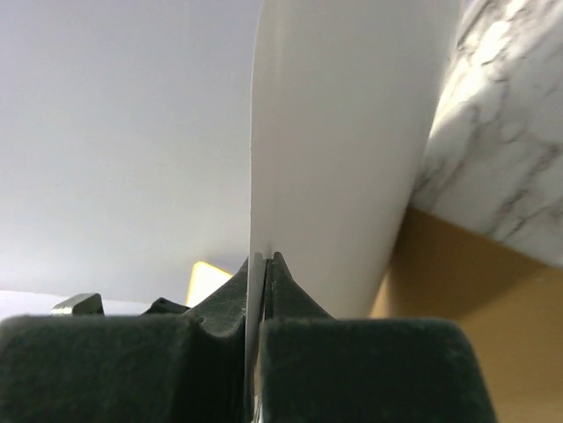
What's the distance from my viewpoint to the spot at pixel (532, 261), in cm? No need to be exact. 25 cm or so.
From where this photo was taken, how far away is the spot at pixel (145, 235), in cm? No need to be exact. That's 74 cm.
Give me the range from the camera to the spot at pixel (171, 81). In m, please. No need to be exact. It's roughly 0.45 m from the lens.
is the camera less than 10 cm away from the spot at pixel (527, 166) no
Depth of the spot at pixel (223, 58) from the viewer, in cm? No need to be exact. Somewhere near 43 cm.
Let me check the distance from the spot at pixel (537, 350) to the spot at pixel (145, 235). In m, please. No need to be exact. About 0.69 m, straight-line.
